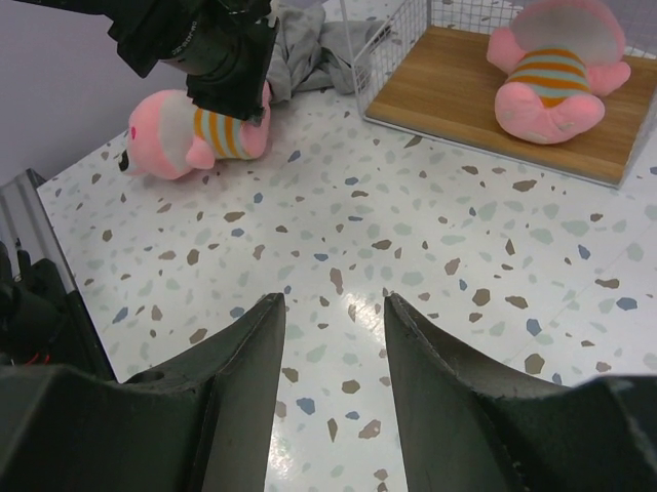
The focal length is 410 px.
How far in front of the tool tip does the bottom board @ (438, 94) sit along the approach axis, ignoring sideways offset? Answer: 38.6 cm
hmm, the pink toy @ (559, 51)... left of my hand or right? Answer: right
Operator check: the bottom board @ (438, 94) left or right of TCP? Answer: right
